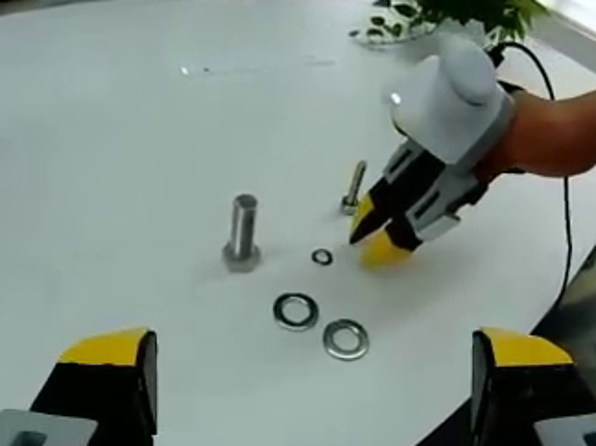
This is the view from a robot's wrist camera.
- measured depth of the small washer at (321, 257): 355 millimetres
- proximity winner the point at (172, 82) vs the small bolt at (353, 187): the small bolt at (353, 187)
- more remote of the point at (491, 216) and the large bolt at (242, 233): the point at (491, 216)
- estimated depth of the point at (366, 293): 333 millimetres
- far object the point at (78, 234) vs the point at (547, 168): the point at (78, 234)
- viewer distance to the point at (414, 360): 290 millimetres
